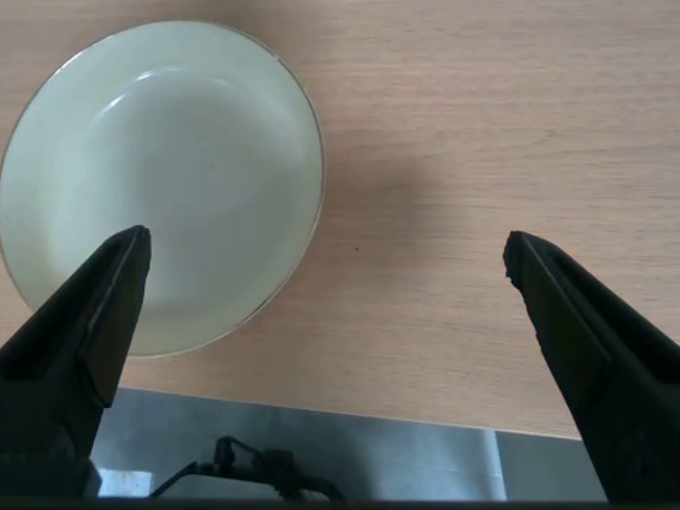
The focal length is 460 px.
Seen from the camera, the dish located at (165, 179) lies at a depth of 213 mm.
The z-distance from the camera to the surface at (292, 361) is 192 mm.
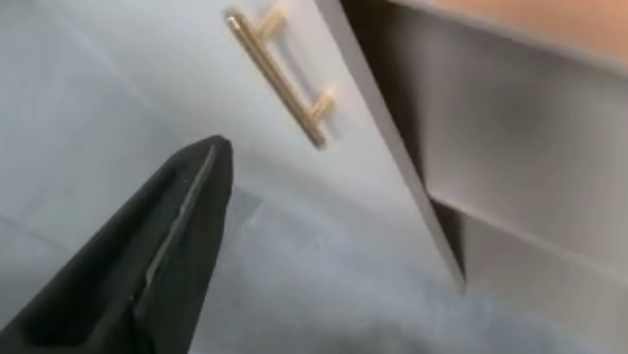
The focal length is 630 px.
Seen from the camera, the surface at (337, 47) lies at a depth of 389 mm.
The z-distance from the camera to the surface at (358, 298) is 1013 mm.
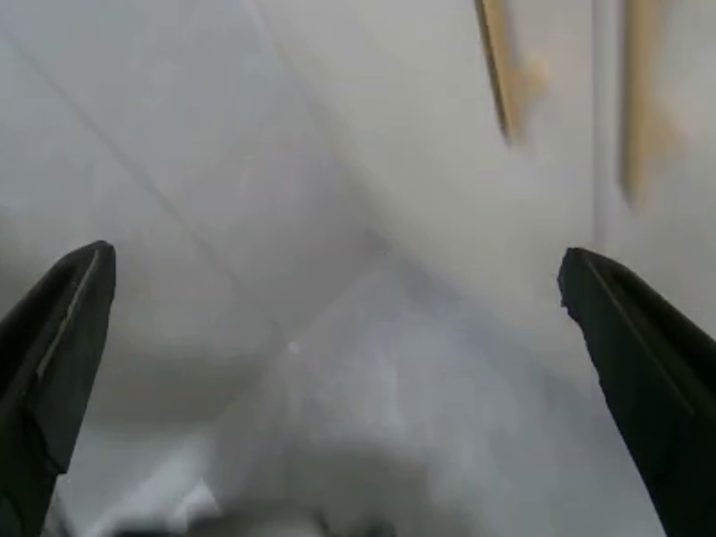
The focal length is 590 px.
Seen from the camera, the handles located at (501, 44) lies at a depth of 318 mm.
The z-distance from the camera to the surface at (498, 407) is 851 mm.
